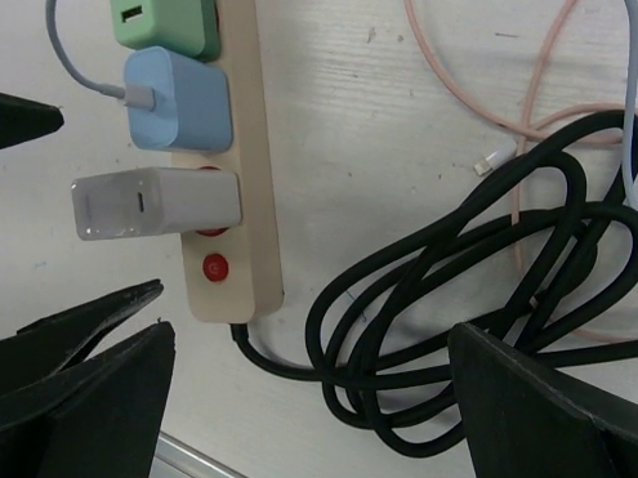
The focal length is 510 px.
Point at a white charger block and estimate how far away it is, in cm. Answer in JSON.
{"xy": [143, 201], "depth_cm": 21.3}
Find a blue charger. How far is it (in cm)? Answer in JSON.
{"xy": [190, 117], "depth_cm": 22.4}
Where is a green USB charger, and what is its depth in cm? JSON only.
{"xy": [164, 0], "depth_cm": 21.5}
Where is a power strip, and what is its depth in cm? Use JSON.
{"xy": [244, 255], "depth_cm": 26.4}
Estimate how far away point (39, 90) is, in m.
0.358
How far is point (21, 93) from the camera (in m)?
0.367
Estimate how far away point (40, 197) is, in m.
0.374
